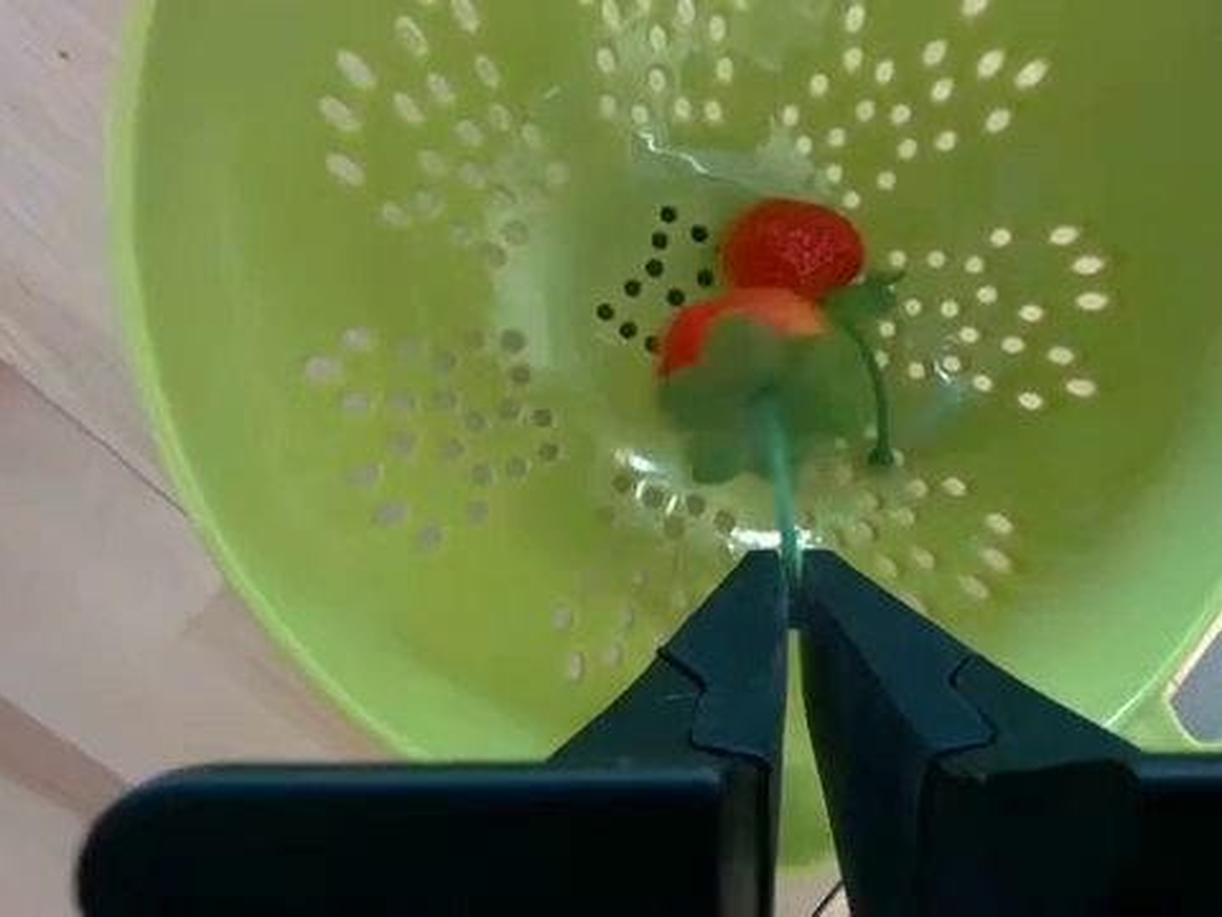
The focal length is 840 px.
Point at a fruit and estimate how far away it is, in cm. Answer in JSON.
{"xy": [793, 245], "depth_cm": 15.4}
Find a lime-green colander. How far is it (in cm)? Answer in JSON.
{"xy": [431, 189], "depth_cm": 12.8}
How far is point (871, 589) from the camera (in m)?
0.091
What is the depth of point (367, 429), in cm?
11.6
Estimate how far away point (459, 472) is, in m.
0.130
